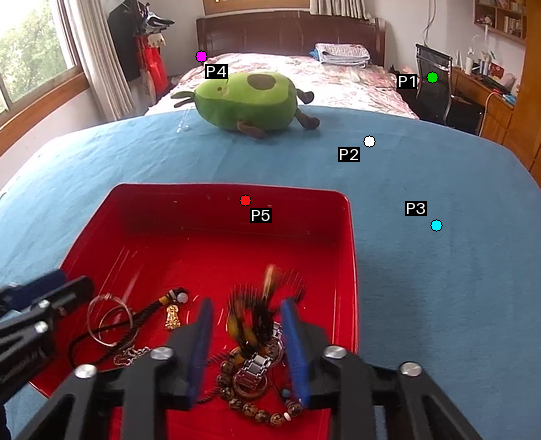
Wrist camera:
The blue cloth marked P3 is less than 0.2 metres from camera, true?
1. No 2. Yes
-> 1.
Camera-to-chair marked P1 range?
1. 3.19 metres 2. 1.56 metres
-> 2.
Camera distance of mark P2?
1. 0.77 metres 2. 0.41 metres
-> 2.
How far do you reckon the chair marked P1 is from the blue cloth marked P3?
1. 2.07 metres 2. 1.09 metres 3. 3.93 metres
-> 1.
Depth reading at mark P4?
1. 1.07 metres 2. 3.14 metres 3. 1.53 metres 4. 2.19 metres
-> 4.
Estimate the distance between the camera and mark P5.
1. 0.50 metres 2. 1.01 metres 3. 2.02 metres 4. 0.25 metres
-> 4.
